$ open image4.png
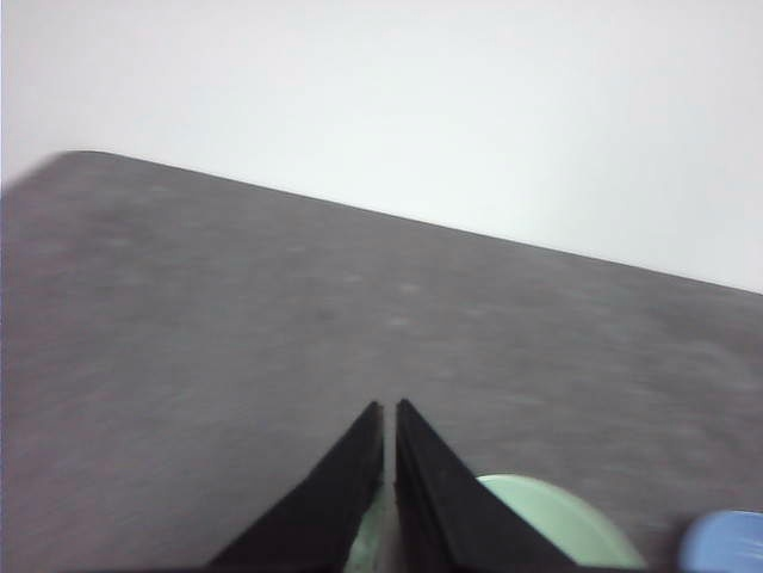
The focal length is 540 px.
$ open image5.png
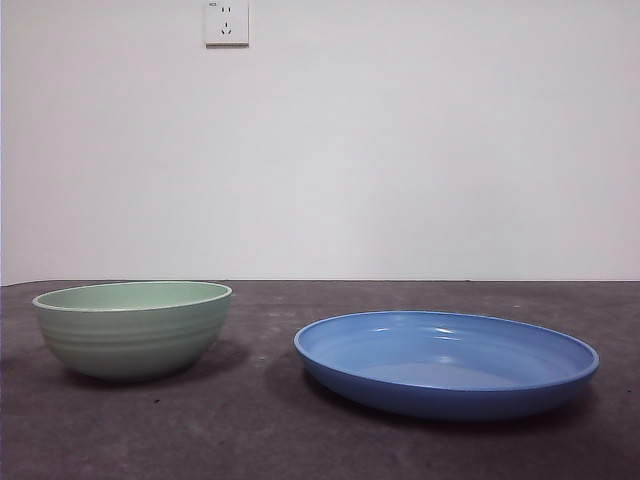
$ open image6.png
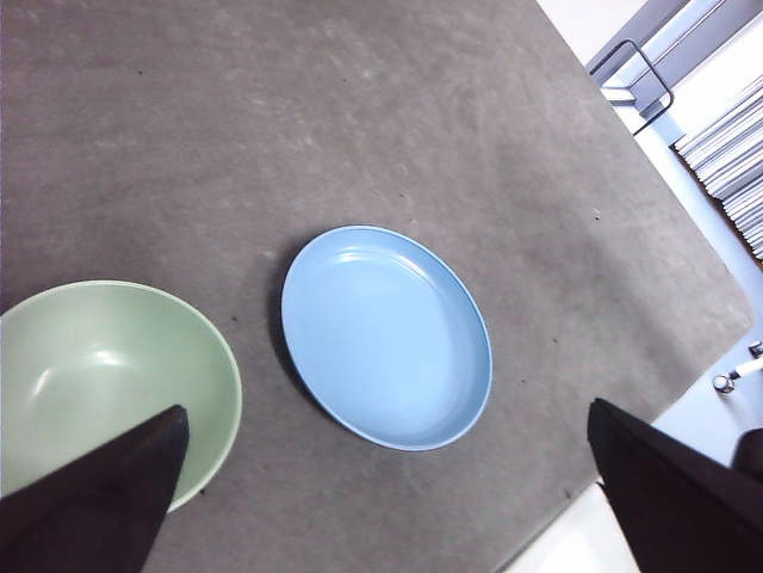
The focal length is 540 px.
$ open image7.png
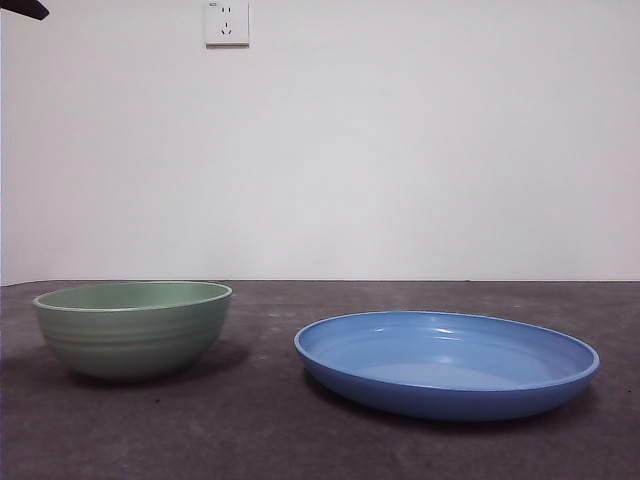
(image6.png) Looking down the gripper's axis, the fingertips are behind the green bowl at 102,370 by 19.5 centimetres.
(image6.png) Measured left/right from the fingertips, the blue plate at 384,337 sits 0.6 centimetres to the left.
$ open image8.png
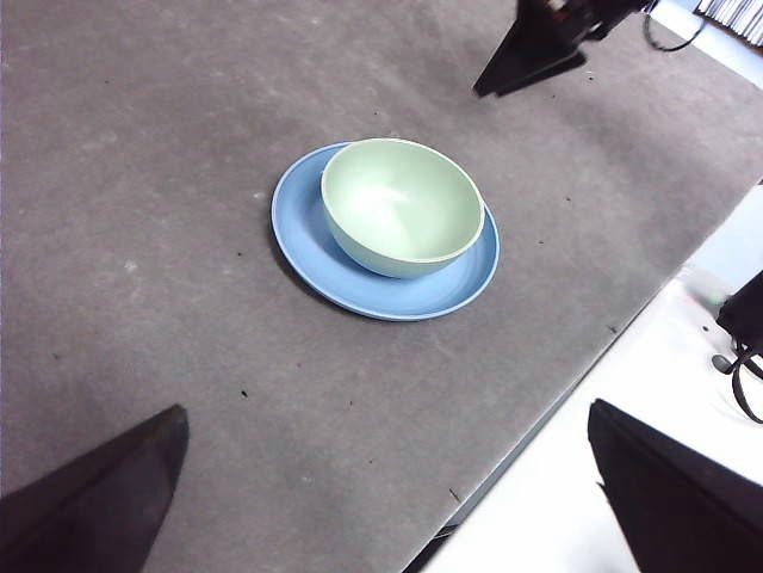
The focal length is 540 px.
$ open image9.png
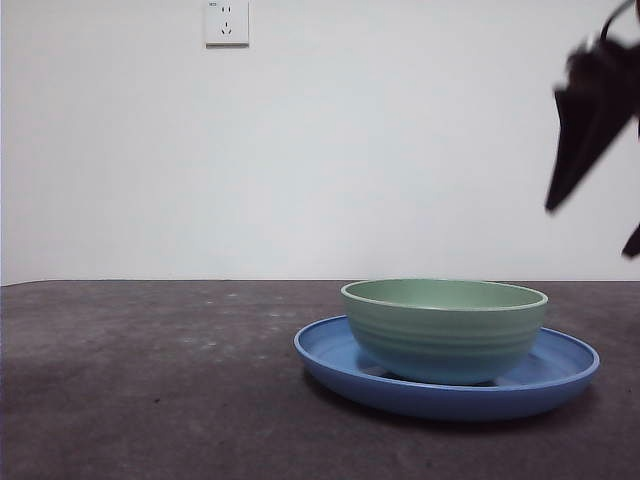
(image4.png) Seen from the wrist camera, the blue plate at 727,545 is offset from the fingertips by 25.0 centimetres to the right.
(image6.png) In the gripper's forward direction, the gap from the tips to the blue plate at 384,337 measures 31.7 centimetres.
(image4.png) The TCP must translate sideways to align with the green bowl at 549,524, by 9.7 centimetres to the right.
